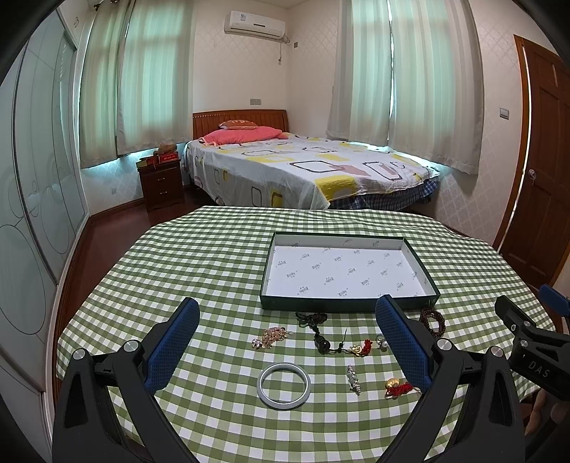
Prompt: What distance separates the dark nightstand at x=161, y=185 from the camera, in cm? Round it. Reply in plain English.
Response: About 192 centimeters.

Prompt: What distance separates the green checked cloth at x=220, y=256 from the camera, in cm? Round it. Reply in plain English.
Response: About 48 centimeters.

Prompt: What distance separates the pink brooch at x=271, y=337 from the camera, in cm? Round it. Reply in plain English.
Response: About 30 centimeters.

Prompt: What distance separates point x=162, y=251 from the camera, in cm? Round it. Reply in plain English.
Response: About 50 centimeters.

Prompt: What distance separates the bed at x=303, y=167 from the camera, in cm? Round it. Reply in plain English.
Response: About 96 centimeters.

Prompt: What distance separates the shallow dark green box at x=347, y=305 from the camera, in cm? Round it. Reply in plain English.
Response: About 34 centimeters.

